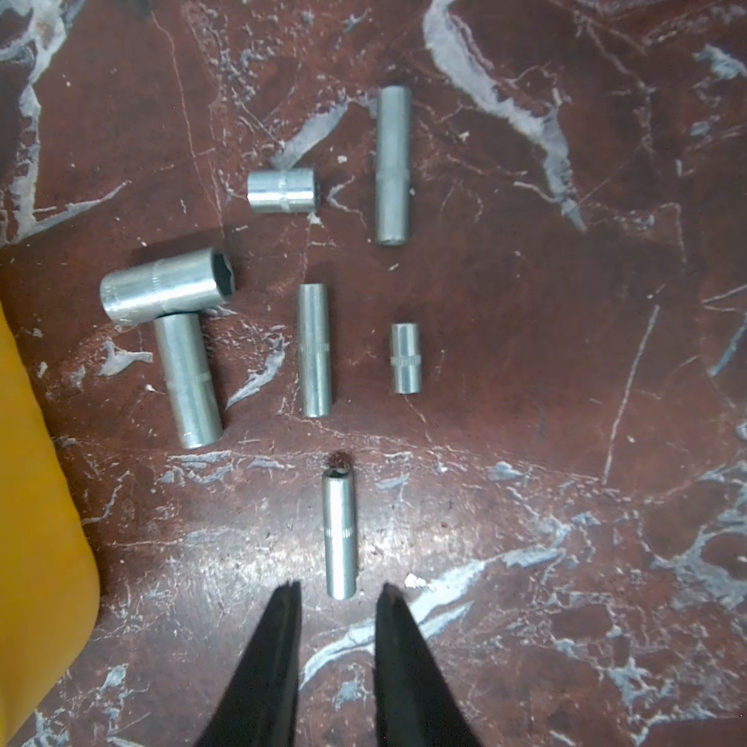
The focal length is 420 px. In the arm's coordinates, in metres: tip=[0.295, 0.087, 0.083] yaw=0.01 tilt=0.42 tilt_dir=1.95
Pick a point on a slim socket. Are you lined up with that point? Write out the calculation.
Slim socket: pixel (339, 530)
Where the gripper would land: (366, 488)
Gap right in the picture ≈ -0.009 m
Gap up in the picture ≈ -0.013 m
Picture right, in the arm's axes = (cos(yaw), sin(yaw)) = (cos(0.01), sin(0.01)) = (1.000, 0.010)
Picture up, in the arm's axes = (-sin(yaw), cos(yaw)) = (-0.010, 1.000)
Move = gap right · picture right + gap up · picture up = -0.009 · (1.000, 0.010) + (-0.013) · (-0.010, 1.000) = (-0.009, -0.013) m
Goal = tip + move = (0.295, 0.087) + (-0.009, -0.013) = (0.286, 0.074) m
Length of the move = √((-0.009)² + (-0.013)²) = 0.016 m
Lined up (within 0.02 m)? 0.016 < 0.02, so yes
